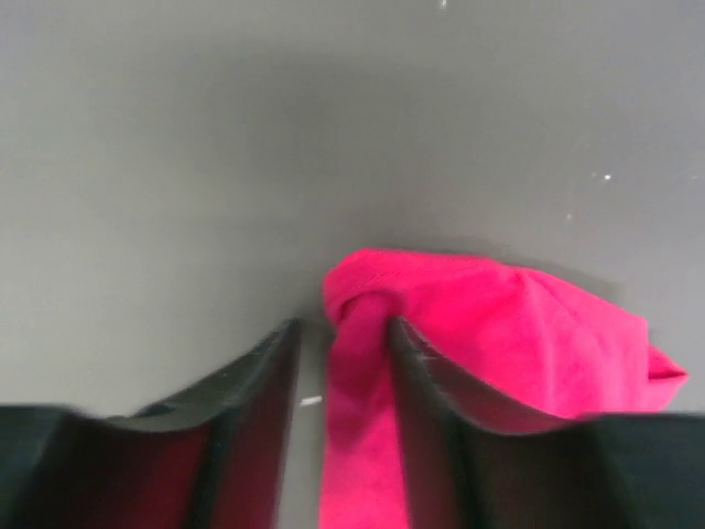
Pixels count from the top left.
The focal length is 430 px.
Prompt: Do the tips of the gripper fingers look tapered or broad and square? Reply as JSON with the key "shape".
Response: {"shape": "tapered"}

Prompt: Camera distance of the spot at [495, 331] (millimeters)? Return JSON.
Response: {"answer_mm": 142}

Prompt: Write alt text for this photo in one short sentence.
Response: Two dark gripper fingers reach towards a bright pink cloth on a grey surface.

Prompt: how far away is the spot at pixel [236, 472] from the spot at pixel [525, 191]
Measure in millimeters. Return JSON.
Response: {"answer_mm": 138}

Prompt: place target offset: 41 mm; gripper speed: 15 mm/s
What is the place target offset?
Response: 41 mm

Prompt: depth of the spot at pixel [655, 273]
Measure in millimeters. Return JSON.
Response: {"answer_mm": 193}

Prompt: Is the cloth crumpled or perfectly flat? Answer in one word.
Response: Crumpled

